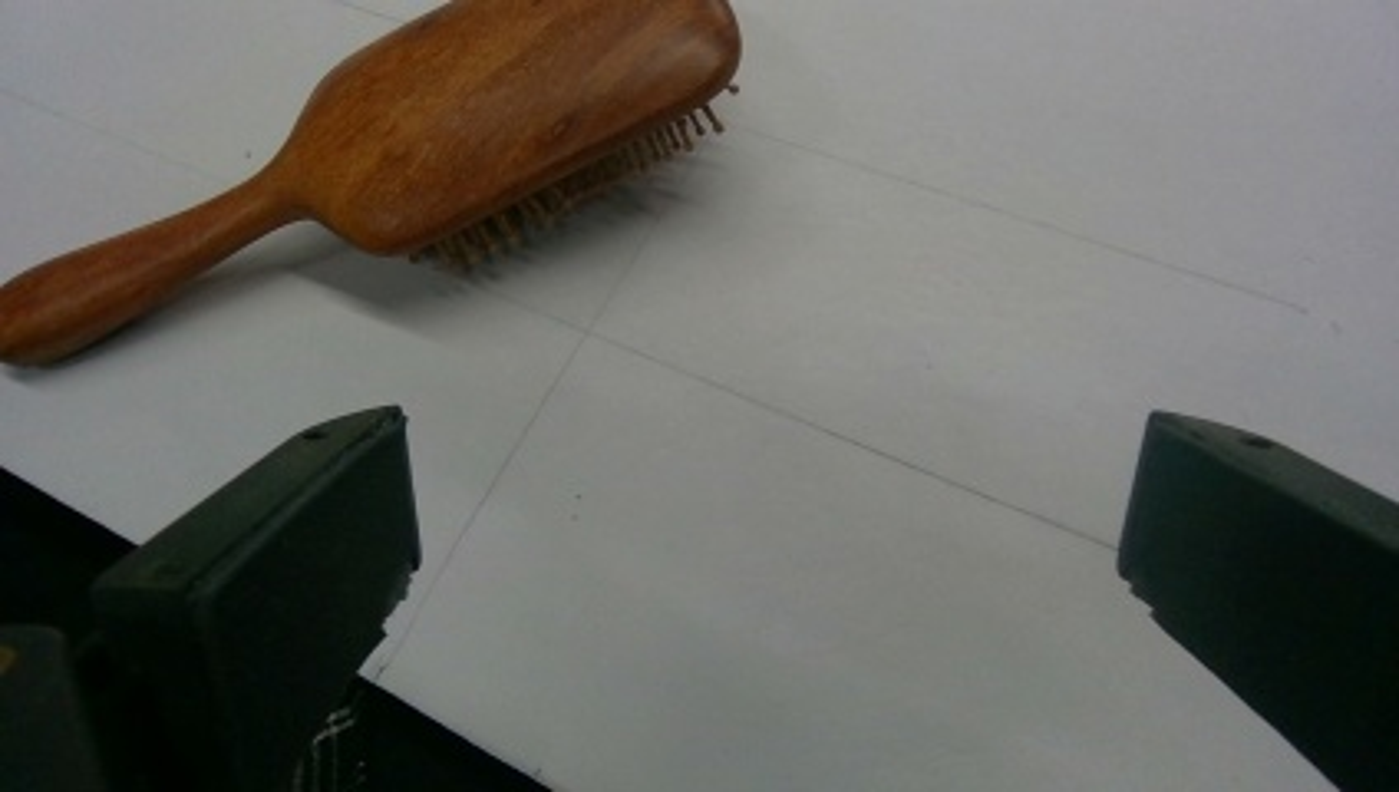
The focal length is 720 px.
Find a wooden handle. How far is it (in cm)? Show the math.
Location: (90, 288)
Endpoints: (124, 234), (158, 302)
Size in the image = √((158 - 124)² + (302 - 234)²) = 76 px
Real size ≈ 2.2 cm
Depth = focal length × real size / size in the image = 720 × 2.2 / 76 = 20.8 cm
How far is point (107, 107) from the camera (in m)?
0.27
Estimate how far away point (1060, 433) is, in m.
0.20
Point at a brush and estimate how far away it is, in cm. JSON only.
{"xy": [516, 100], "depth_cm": 19.4}
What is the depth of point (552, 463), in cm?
20.0
